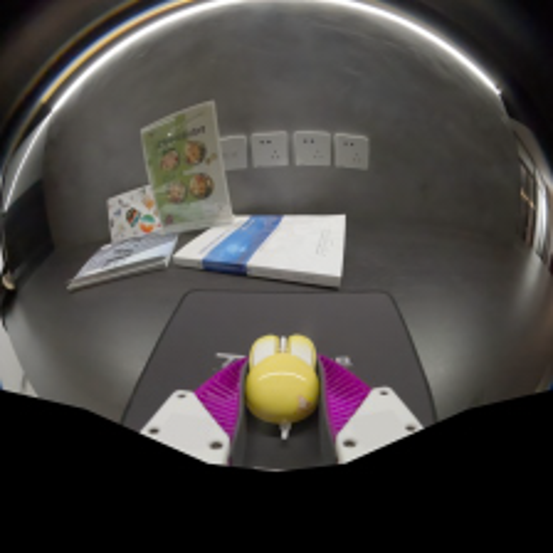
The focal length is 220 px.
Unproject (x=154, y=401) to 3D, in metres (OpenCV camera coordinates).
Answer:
(-0.121, 0.123, 0.159)

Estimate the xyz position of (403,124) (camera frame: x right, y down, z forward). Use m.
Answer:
(0.339, -0.404, 0.386)

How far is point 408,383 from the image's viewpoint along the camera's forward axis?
163 millimetres

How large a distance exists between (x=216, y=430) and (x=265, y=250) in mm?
318

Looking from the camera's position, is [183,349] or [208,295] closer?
[183,349]

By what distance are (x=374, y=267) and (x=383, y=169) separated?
31.4 cm

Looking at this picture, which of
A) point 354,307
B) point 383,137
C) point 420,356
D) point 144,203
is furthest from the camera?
point 144,203

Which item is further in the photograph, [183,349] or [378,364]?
[183,349]

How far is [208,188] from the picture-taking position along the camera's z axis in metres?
0.459

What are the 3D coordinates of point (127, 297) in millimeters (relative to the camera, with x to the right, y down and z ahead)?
(-261, 38, 309)

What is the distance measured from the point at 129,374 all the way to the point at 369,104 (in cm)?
70.7

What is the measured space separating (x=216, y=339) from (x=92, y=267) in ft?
1.435

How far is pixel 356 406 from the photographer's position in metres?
0.085

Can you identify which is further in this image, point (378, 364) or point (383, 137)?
point (383, 137)

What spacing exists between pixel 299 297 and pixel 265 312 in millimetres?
53

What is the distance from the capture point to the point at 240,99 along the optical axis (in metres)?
0.396

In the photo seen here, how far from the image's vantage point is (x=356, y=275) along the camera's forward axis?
1.096 ft

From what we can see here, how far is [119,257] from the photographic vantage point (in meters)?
0.422

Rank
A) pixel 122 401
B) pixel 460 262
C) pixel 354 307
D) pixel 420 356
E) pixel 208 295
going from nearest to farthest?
1. pixel 122 401
2. pixel 420 356
3. pixel 354 307
4. pixel 208 295
5. pixel 460 262

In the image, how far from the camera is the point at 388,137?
41.6 centimetres

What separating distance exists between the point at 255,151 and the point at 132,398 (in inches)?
21.52

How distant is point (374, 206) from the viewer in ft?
1.739

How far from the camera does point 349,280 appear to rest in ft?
1.066
